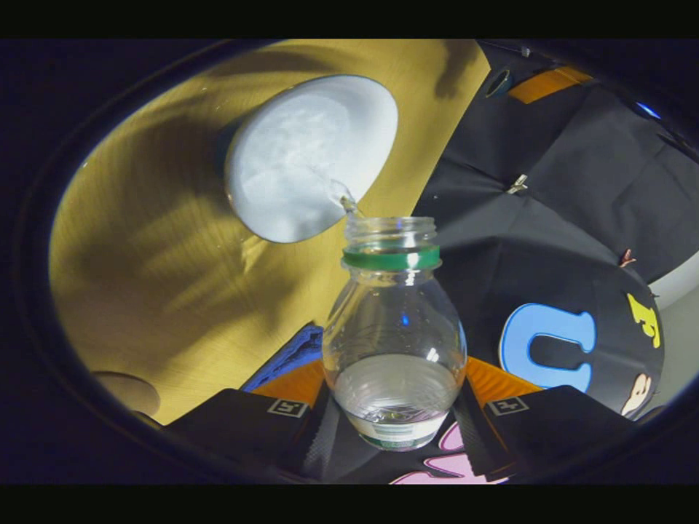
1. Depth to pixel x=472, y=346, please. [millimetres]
roughly 444 millimetres
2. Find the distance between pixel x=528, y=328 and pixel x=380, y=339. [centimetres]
roughly 56.8 centimetres
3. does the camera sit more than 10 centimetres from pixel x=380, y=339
no
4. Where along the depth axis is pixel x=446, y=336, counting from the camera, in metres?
roughly 0.080 metres
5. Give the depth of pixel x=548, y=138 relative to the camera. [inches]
roughly 17.3 inches
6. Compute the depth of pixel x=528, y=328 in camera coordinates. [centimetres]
roughly 42.6 centimetres
